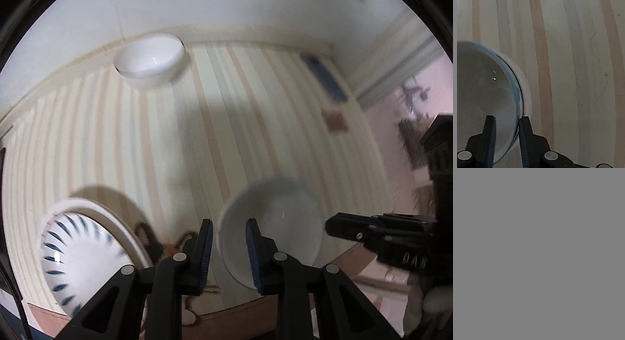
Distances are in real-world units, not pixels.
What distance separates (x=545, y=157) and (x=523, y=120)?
40 millimetres

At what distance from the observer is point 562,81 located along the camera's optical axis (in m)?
0.190

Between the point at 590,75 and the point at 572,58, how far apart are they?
0.087ft

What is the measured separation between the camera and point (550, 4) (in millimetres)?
192

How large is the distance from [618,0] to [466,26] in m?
0.201

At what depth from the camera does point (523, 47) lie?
0.660ft

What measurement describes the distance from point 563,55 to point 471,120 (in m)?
0.119

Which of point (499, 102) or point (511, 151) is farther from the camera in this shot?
point (511, 151)

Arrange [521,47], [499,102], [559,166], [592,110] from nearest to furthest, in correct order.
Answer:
[559,166] < [499,102] < [592,110] < [521,47]

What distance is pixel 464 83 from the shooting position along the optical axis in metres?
0.157

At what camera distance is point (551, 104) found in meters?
0.193

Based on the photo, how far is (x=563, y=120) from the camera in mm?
189

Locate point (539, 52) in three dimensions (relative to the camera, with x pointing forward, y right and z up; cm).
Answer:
(19.6, -0.1, 3.4)

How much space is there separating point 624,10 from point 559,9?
7.6cm

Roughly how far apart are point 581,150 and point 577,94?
0.204ft

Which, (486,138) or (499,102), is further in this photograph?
(499,102)

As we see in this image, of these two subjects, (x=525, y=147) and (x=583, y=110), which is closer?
(x=525, y=147)

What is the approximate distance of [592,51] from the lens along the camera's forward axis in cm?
18.1

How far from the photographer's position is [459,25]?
0.738 feet

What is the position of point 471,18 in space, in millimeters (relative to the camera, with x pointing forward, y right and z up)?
(220, -94, 91)

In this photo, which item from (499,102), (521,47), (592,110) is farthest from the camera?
(521,47)

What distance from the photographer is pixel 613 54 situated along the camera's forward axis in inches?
6.92

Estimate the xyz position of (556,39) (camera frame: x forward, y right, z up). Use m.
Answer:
(0.191, 0.018, 0.048)
